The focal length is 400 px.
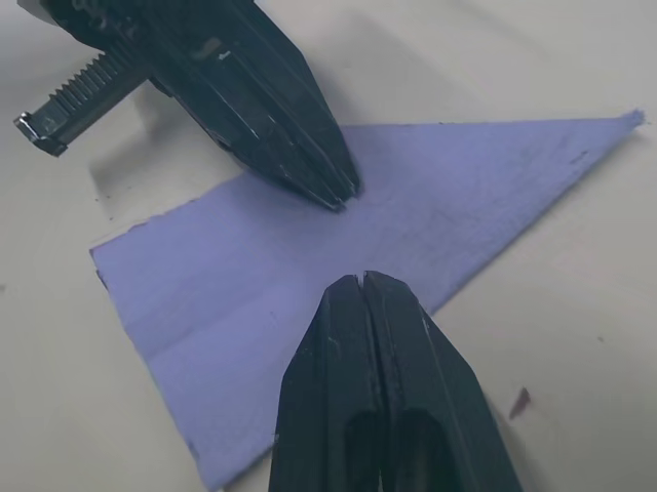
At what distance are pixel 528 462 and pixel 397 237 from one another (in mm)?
58

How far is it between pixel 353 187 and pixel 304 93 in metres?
0.030

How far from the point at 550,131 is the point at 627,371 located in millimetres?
67

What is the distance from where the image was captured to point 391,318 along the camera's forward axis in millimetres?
70

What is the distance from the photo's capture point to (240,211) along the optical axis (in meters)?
0.120

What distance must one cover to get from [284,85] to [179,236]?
2.10 inches

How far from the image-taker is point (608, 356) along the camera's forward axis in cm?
8.9

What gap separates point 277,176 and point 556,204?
7.6cm

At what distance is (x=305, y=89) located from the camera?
11.5 centimetres

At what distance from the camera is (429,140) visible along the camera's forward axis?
119mm

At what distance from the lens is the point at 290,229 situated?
0.114 meters

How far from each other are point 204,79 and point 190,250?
0.159 feet

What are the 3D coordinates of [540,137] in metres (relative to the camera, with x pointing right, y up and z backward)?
(0.060, 0.030, -0.113)

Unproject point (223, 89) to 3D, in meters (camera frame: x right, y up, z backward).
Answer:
(-0.029, 0.043, -0.111)

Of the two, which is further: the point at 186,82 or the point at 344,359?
the point at 186,82

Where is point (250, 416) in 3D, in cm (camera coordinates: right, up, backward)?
(-1.7, -3.8, -8.8)

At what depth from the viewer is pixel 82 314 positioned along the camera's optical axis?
11.5 cm

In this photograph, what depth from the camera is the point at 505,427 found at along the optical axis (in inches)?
3.37

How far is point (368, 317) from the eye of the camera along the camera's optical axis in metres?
0.073

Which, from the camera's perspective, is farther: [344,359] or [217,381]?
[217,381]

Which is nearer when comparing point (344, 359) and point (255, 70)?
point (344, 359)
